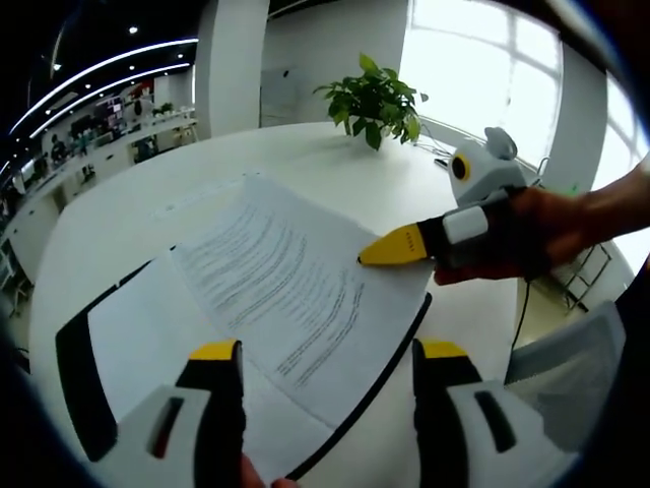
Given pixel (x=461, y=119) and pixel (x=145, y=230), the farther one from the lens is pixel (x=461, y=119).
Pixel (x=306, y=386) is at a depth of 15 centimeters.
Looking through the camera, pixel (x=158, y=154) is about 308 centimeters away.
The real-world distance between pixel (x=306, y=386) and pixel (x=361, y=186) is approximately 42 centimeters.
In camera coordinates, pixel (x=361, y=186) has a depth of 47 centimeters.
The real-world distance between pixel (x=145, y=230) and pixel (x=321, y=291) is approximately 34 centimeters.
